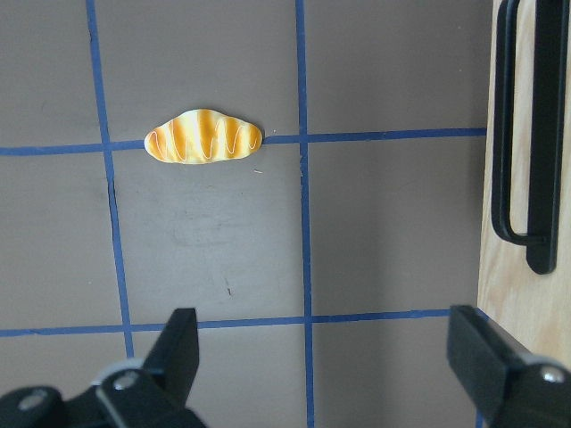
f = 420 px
In the image from the wrist camera, what shift lines the gripper up on the handle at column 550, row 109?
Right: 0.158 metres and up: 0.081 metres.

How far ahead, along the approach direction, is the handle at column 550, row 109 from the gripper fingers?
0.143 metres.

